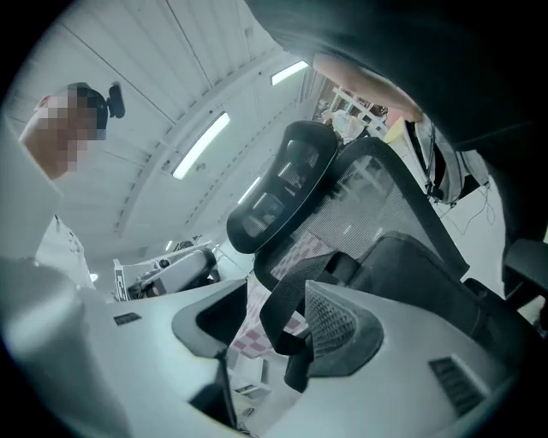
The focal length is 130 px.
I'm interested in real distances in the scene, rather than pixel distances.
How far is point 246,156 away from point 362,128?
8.917 ft

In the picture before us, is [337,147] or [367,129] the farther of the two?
[367,129]

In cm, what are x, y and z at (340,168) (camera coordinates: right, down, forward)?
(15.4, -11.5, 27.3)

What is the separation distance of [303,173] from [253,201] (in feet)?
0.498

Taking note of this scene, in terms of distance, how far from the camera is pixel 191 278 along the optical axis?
0.388 ft

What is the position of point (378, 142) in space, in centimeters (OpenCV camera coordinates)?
(24.5, -18.0, 23.2)

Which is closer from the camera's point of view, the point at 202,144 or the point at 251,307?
the point at 251,307

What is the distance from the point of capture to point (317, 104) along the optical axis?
3.750 metres

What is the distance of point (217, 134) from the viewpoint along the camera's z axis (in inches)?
83.05

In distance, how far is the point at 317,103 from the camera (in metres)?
3.742

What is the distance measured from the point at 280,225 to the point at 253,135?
355.3 centimetres

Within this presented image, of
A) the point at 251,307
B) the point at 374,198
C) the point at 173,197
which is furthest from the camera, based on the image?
the point at 173,197

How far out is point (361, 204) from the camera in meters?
0.277

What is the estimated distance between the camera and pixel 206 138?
5.074 feet

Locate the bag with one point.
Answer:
[412, 275]

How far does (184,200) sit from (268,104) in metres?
2.990

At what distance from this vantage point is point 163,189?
187.6 centimetres

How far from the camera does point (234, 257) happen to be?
15.568 ft
